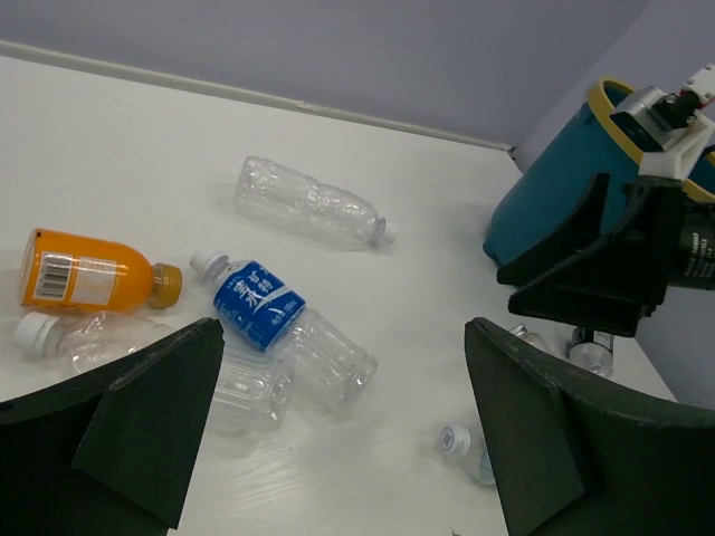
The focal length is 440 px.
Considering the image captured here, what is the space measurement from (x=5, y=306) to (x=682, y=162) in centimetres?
51.8

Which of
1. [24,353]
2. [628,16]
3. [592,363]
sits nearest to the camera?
[24,353]

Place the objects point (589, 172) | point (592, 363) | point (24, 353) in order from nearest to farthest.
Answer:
point (24, 353)
point (589, 172)
point (592, 363)

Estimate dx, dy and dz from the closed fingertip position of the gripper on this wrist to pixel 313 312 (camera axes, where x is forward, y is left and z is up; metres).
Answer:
(0.332, 0.046, -0.025)

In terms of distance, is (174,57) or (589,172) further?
(174,57)

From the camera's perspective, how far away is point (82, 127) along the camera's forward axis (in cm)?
49.0

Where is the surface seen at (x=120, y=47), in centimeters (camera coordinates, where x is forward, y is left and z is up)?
(57.8, 32.2, 30.4)

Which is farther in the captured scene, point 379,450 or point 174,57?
point 174,57

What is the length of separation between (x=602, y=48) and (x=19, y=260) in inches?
39.74

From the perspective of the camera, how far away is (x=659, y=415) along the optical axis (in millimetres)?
62

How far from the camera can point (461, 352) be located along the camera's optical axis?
55.3 centimetres

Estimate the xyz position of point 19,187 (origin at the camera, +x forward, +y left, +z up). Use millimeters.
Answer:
(416, 328, 84)

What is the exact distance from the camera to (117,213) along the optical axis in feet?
1.466

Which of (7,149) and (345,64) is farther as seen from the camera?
(345,64)

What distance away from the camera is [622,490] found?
0.062 m

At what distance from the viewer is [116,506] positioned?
0.279ft

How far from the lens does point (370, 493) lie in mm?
400

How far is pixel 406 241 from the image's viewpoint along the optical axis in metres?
0.629

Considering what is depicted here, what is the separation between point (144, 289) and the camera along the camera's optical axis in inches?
14.54

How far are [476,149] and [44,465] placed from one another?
942mm

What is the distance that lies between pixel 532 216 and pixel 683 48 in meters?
0.456

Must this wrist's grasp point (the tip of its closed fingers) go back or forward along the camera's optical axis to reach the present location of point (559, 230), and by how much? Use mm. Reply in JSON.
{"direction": "forward", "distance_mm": 210}

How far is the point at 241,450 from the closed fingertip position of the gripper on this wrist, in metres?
0.276

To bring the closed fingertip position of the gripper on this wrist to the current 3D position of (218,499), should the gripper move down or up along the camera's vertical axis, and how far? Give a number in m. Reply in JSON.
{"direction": "down", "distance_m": 0.162}

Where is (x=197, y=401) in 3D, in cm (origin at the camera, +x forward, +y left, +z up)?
(12.5, 4.7, -3.7)

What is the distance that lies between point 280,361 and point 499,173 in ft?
2.152

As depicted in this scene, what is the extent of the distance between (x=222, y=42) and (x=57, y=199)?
1.102ft
